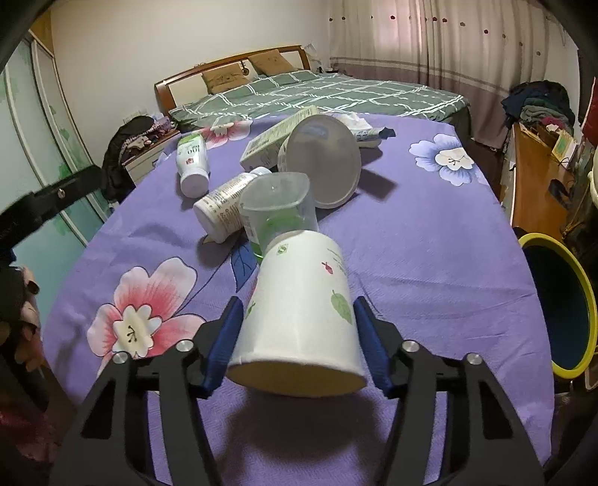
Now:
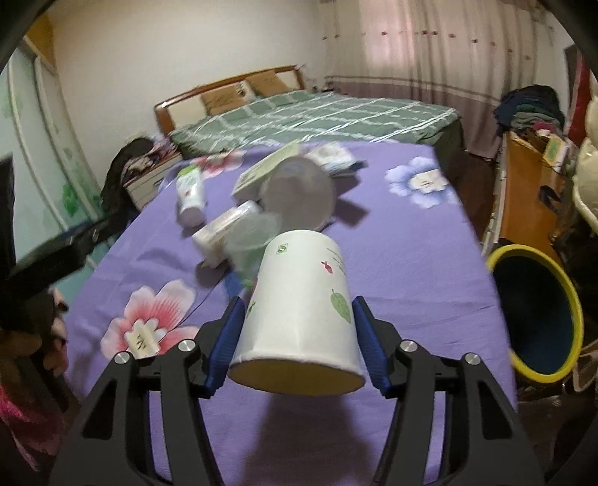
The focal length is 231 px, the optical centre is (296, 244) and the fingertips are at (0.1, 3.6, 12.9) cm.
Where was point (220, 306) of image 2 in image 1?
[225, 292]
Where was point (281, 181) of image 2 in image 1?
[299, 145]
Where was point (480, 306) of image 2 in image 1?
[522, 294]
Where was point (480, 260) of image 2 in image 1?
[516, 244]
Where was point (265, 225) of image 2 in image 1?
[289, 185]
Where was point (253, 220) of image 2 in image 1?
[273, 181]
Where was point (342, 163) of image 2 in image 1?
[368, 130]
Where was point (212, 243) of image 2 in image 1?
[218, 214]
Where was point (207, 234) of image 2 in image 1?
[212, 203]
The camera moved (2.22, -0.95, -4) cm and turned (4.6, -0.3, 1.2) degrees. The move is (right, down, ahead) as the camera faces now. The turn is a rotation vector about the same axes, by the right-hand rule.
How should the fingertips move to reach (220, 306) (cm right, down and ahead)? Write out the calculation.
Same point in image 1: (225, 292)
Lens distortion: small
Without the rotation = (225, 292) rotated by (-4.6, 0.3, -1.2) degrees = (226, 313)
Shift in y = 313 - 306 = 7 px, too small to triangulate
Estimated depth: about 21.9 cm
Right of the camera: about -7.8 cm
Down from the camera: about 6.3 cm
Offset = (right, down, depth) - fingertips = (-7.8, 6.3, 21.9) - (0.1, 3.6, 12.9) = (-7.9, 2.7, 9.0) cm
Between the fingers? no
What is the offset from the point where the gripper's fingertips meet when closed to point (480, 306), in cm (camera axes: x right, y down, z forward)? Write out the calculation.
Same point in image 1: (522, 294)
Lens distortion: too large to triangulate
Estimated depth: about 15.6 cm
Right of the camera: about 16.9 cm
Down from the camera: about 5.7 cm
Offset = (right, down, depth) - fingertips = (16.9, 5.7, 15.6) - (0.1, 3.6, 12.9) = (16.8, 2.1, 2.7) cm
Between the fingers? no
